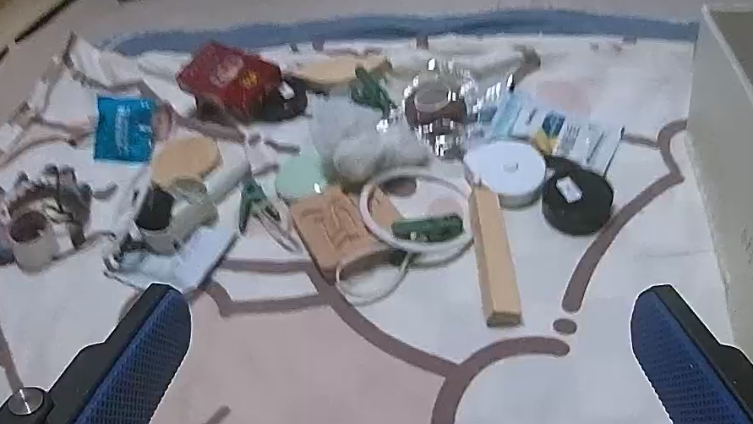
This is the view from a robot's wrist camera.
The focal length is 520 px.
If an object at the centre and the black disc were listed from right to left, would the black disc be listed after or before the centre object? before
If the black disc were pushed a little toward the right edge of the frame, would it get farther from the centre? yes
